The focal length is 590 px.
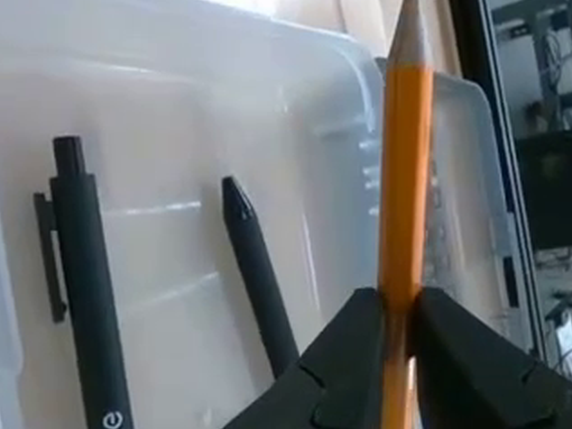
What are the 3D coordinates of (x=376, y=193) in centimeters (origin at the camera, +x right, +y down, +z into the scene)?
(3.2, -0.7, 20.1)

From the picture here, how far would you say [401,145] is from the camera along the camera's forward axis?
9.1cm

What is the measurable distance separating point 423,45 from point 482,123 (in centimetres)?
23.6

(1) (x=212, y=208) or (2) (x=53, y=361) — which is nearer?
(2) (x=53, y=361)

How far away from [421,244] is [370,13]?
0.223 meters

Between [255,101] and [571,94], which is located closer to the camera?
[255,101]

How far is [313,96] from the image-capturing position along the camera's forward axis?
20.7 cm

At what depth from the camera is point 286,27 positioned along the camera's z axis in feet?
0.555

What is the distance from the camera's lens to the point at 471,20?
0.368 meters

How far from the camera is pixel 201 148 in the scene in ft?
0.607

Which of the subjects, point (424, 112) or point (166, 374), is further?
point (166, 374)

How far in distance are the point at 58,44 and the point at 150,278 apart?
0.063 m

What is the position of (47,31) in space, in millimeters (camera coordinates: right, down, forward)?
(-52, -40, 136)

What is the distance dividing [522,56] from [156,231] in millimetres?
3236

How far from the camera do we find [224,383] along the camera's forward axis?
18.0 cm

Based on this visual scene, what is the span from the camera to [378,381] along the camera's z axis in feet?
0.255

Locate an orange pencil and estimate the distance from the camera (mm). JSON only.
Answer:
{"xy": [397, 170], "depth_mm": 92}

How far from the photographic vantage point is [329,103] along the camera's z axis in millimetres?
207
